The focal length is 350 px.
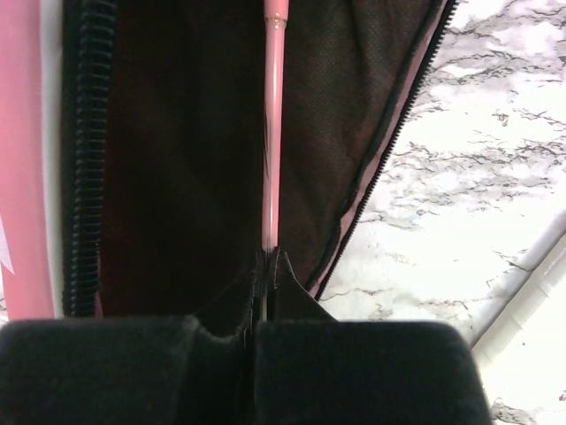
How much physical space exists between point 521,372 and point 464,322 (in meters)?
0.051

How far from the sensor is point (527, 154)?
7.93 inches

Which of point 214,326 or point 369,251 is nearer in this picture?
point 214,326

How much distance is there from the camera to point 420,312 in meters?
0.225

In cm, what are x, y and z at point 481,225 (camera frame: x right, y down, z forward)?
(12.0, 0.7, 21.1)

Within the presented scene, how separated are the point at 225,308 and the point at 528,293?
208 millimetres

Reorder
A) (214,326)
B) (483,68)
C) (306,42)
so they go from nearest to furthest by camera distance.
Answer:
1. (214,326)
2. (306,42)
3. (483,68)

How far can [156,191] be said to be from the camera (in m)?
0.209

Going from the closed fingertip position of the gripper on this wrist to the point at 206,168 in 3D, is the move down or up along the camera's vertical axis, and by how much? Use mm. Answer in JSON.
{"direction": "up", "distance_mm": 46}

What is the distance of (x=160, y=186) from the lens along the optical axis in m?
0.207

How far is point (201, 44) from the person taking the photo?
0.599 ft

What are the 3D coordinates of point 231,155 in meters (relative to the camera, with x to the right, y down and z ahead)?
(-0.031, -0.034, 0.200)

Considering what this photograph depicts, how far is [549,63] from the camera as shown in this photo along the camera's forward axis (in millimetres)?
192

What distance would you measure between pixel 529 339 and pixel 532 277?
40 mm

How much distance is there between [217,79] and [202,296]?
0.439 feet

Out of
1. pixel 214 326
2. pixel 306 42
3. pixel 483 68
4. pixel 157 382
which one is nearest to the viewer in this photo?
pixel 157 382

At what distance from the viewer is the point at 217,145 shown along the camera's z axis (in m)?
0.199

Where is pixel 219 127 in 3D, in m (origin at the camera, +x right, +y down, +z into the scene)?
(-0.037, -0.049, 0.196)

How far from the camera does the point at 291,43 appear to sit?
0.174 m

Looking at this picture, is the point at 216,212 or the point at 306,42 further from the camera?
the point at 216,212

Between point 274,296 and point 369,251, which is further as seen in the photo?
point 369,251

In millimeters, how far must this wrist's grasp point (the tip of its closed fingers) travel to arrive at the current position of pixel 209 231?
77

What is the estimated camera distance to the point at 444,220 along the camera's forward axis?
0.699ft

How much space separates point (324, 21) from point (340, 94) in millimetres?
36

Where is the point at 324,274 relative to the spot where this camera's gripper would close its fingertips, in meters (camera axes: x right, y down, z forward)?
(0.031, 0.018, 0.071)

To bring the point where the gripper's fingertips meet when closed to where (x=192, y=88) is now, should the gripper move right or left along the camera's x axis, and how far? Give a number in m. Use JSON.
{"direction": "left", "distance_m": 0.045}

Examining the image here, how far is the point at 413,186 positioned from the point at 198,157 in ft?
0.427
